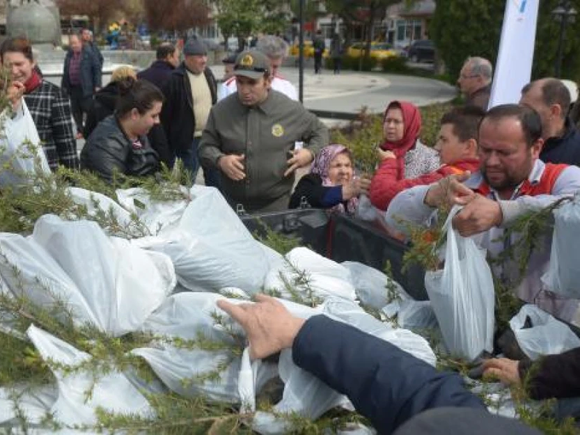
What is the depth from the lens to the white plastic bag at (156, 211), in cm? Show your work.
Edges: (117, 200), (189, 200)
Physical size across the line of sight ≈ 25.9 cm
Apparent size = 189 - 117 = 72 px
Focal length ≈ 640 px
Depth = focal length · physical size / apparent size = 640 · 25.9 / 72 = 230.2 cm
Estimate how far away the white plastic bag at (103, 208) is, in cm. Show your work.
Edges: (66, 191), (131, 218)
Physical size across the line of sight ≈ 24.3 cm
Apparent size = √((131 - 66)² + (218 - 191)²) = 70 px
Depth = focal length · physical size / apparent size = 640 · 24.3 / 70 = 222.2 cm
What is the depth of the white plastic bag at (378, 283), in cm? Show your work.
Edges: (345, 261), (401, 300)
Physical size across the line of sight ≈ 23.6 cm
Apparent size = √((401 - 345)² + (300 - 261)²) = 68 px
Depth = focal length · physical size / apparent size = 640 · 23.6 / 68 = 222.1 cm
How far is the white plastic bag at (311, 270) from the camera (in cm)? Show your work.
Edges: (265, 282), (355, 289)
Physical size across the line of sight ≈ 29.5 cm
Apparent size = √((355 - 265)² + (289 - 282)²) = 90 px
Depth = focal length · physical size / apparent size = 640 · 29.5 / 90 = 209.8 cm
